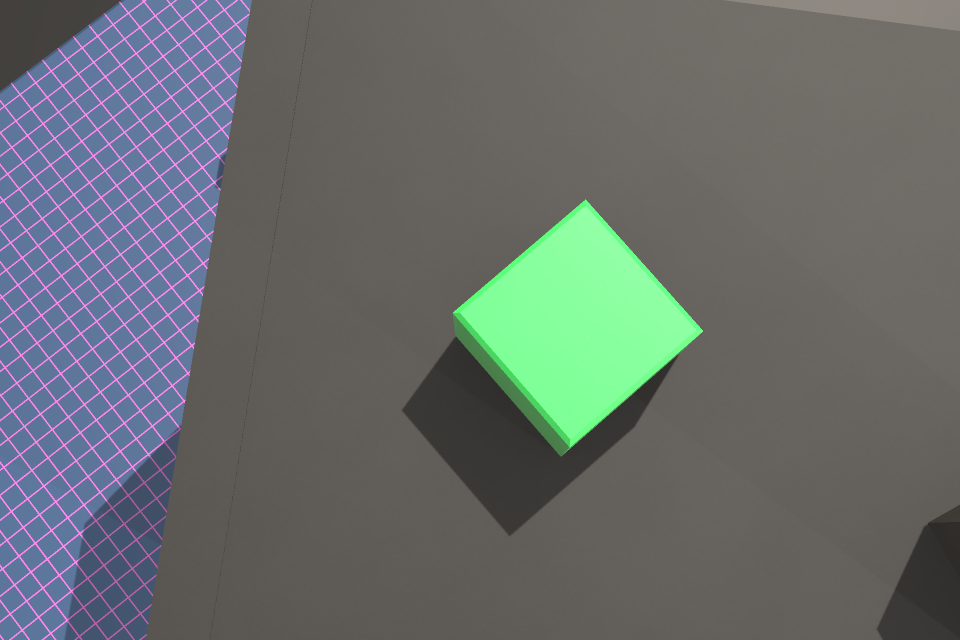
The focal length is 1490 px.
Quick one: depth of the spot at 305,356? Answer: 35.0 cm.
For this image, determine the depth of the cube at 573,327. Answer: 31.3 cm.
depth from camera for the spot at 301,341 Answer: 35.0 cm.
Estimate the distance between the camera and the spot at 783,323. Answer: 35.1 cm.
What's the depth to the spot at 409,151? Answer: 35.7 cm.
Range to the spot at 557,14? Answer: 36.2 cm.
